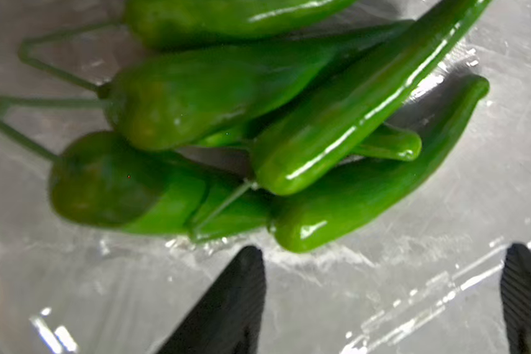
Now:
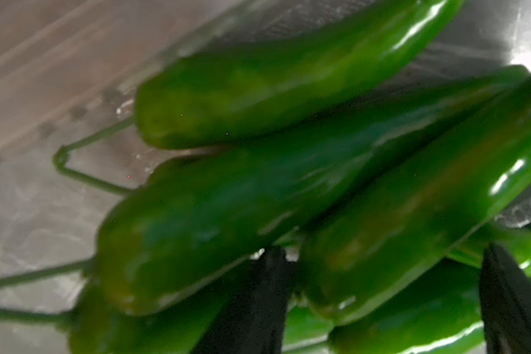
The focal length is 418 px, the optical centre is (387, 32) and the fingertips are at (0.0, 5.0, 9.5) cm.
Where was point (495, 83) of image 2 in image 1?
[394, 28]
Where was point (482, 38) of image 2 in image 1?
[385, 3]
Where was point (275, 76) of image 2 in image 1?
out of view
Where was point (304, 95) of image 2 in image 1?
[284, 13]
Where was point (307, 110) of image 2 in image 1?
[276, 28]
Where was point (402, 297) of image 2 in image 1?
[326, 180]
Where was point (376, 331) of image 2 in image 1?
[304, 208]
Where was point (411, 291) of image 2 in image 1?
[332, 176]
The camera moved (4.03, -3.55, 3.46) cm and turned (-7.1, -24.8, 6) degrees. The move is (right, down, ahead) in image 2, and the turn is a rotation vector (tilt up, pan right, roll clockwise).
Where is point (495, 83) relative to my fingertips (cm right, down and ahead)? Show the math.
In image 1: (394, 28)
Lens distortion: small
Corrected for the turn = (394, 28) rotated by (7.1, 24.8, -6) degrees = (586, -39)
Shift in y = -39 - 83 = -122 px
Pixels from centre = -39 - 32 = -71 px
Depth = (focal length * move down - pixels from centre * move ahead) / shift = (418 * (-3.55) - (-71) * 3.46) / (-122) = (-1483.9 - (-245.66)) / (-122) = -1238.24 / (-122) = 10.1 cm
Right of the camera = (x - centre x) * depth / focal length = (495 - 387) * 10.1 / 418 = 2.6 cm
Down from the camera = (y - centre y) * depth / focal length = (83 - 32) * 10.1 / 418 = 1.2 cm
Offset = (right, down, depth) - fingertips = (2.6, 1.2, 10.1) - (0.0, 5.0, 9.5) = (2.6, -3.8, 0.6) cm
Is that point where the fingertips would close? no
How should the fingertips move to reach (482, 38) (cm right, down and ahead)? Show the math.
In image 1: (385, 3)
Lens distortion: small
Corrected for the turn = (385, 3) rotated by (7.1, 24.8, -6) degrees = (573, -66)
Shift in y = -66 - 38 = -104 px
Pixels from centre = -66 - 32 = -98 px
Depth = (focal length * move down - pixels from centre * move ahead) / shift = (418 * (-3.55) - (-98) * 3.46) / (-104) = (-1483.9 - (-339.08)) / (-104) = -1144.82 / (-104) = 11.0 cm
Right of the camera = (x - centre x) * depth / focal length = (482 - 387) * 11.0 / 418 = 2.5 cm
Down from the camera = (y - centre y) * depth / focal length = (38 - 32) * 11.0 / 418 = 0.2 cm
Offset = (right, down, depth) - fingertips = (2.5, 0.2, 11.0) - (0.0, 5.0, 9.5) = (2.5, -4.8, 1.5) cm
Is that point where the fingertips would close? no
